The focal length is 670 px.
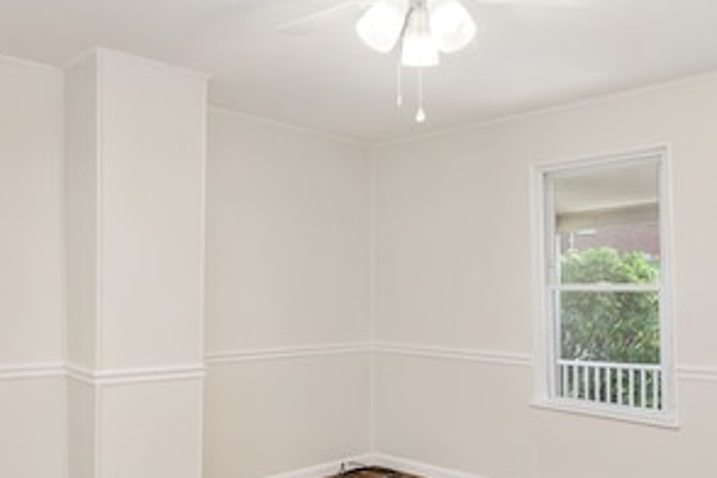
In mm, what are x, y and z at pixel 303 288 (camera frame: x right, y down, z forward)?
(-402, 376, 4826)

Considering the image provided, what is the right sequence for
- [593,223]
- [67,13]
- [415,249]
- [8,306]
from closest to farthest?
[67,13] < [8,306] < [593,223] < [415,249]

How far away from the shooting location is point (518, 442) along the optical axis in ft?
14.0

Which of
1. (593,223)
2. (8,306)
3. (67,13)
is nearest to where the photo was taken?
(67,13)

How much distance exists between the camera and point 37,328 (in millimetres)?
3478

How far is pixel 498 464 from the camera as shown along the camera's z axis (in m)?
4.37

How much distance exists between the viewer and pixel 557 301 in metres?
4.31

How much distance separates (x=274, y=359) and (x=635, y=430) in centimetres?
234

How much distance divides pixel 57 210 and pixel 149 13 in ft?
4.28

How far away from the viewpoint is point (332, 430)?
4903 mm

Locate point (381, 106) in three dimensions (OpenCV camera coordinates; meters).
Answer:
(0.14, -0.82, 4.25)

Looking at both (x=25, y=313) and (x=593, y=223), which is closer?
(x=25, y=313)

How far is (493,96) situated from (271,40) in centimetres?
150

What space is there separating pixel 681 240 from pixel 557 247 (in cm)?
82

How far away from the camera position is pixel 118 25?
2.99 metres

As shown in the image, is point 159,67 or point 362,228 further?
point 362,228

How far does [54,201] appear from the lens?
3568 mm

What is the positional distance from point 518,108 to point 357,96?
3.46 ft

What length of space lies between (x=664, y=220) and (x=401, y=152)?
6.73 feet

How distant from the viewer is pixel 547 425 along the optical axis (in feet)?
13.6

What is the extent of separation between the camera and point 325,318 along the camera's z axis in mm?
4945

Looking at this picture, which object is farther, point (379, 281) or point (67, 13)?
point (379, 281)

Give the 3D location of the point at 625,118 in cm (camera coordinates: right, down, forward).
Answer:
(155, -69, 393)
